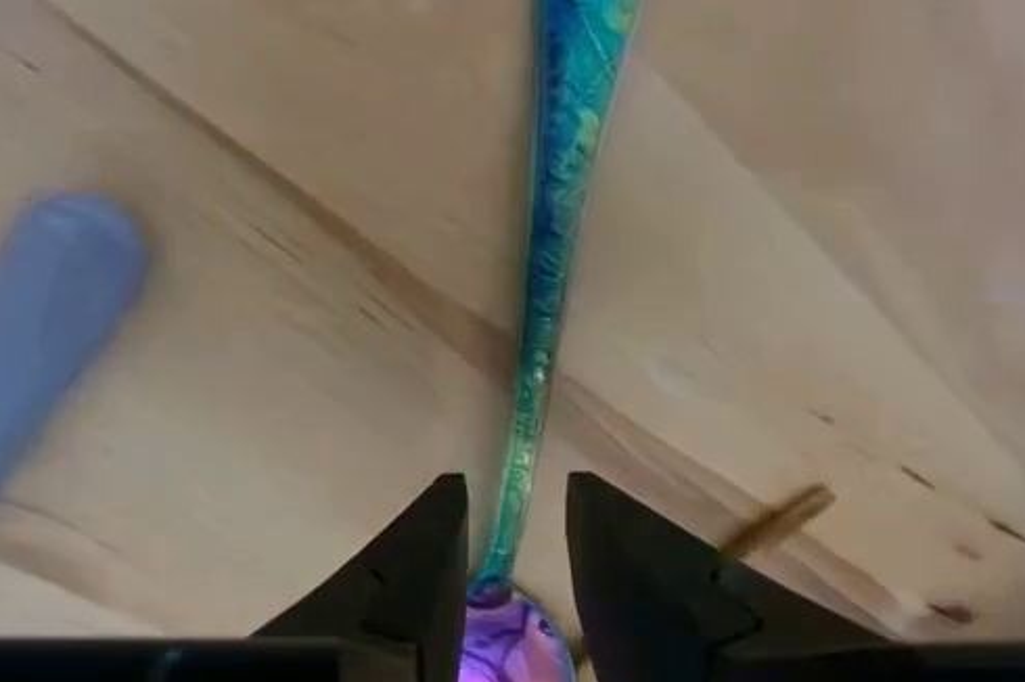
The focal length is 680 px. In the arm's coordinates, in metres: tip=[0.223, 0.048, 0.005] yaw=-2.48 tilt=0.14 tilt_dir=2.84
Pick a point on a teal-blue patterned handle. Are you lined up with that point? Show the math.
Teal-blue patterned handle: pixel (584, 72)
Where the gripper would land: (513, 443)
Gap right in the image ≈ 0.007 m
Gap up in the image ≈ 0.061 m
Image right, in the arm's axes = (cos(yaw), sin(yaw)) = (cos(-2.48), sin(-2.48)) = (-0.789, -0.614)
Image up, in the arm's axes = (-sin(yaw), cos(yaw)) = (0.614, -0.789)
Move = gap right × image right + gap up × image up = 0.007 × (-0.789, -0.614) + 0.061 × (0.614, -0.789) = (0.032, -0.052) m
New position = tip + move = (0.223, 0.048) + (0.032, -0.052) = (0.255, -0.004) m
Length of the move = √(0.032² + (-0.052)²) = 0.061 m
Lined up (within 0.02 m)? 0.061 ≥ 0.02, so no
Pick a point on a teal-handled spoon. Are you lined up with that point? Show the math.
Teal-handled spoon: pixel (515, 672)
Where the gripper would land: (513, 443)
Gap right in the image ≈ 0.000 m
Gap up in the image ≈ -0.044 m
Image right, in the arm's axes = (cos(yaw), sin(yaw)) = (cos(-2.48), sin(-2.48)) = (-0.789, -0.614)
Image up, in the arm's axes = (-sin(yaw), cos(yaw)) = (0.614, -0.789)
Move = gap right × image right + gap up × image up = 0.000 × (-0.789, -0.614) + (-0.044) × (0.614, -0.789) = (-0.027, 0.035) m
New position = tip + move = (0.223, 0.048) + (-0.027, 0.035) = (0.196, 0.083) m
Length of the move = √((-0.027)² + 0.035²) = 0.044 m
Lined up (within 0.02 m)? 0.044 ≥ 0.02, so no
